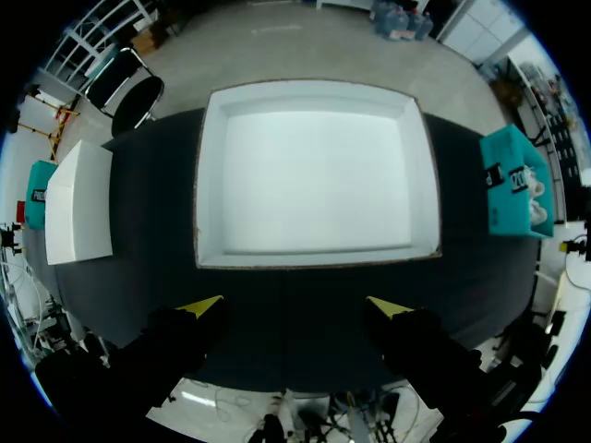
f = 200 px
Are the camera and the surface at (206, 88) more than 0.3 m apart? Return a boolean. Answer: True
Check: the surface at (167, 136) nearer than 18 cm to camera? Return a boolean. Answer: False
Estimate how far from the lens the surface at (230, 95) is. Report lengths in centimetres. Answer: 27.1 cm from the camera.
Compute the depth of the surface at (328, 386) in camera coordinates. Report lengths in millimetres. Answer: 347 mm or so.
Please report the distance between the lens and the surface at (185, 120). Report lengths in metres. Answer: It's 0.350 m away.
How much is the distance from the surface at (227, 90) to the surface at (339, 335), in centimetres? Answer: Estimated: 50.4 cm.
